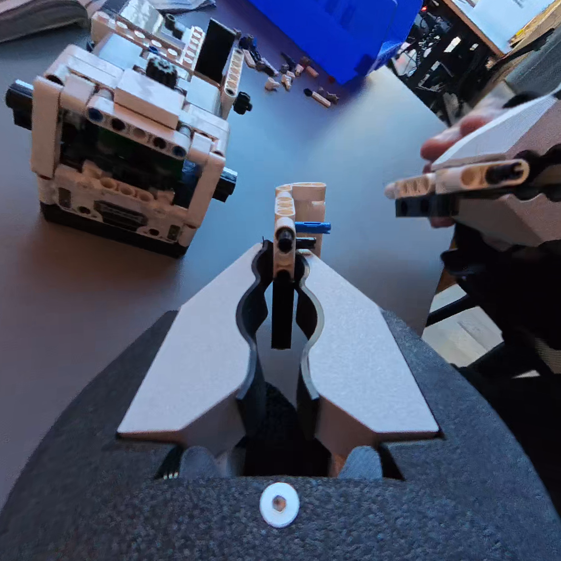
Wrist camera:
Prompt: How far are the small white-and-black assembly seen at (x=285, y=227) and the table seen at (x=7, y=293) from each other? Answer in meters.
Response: ~0.119 m

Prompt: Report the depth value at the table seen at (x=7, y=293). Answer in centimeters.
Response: I'd say 13.4 cm.

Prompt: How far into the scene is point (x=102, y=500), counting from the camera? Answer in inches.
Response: Point (x=102, y=500) sits about 2.1 in away.

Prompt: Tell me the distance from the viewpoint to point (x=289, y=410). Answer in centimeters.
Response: 16.7 cm.

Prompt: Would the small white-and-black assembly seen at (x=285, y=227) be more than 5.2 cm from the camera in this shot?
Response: Yes

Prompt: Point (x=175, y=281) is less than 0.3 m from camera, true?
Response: Yes

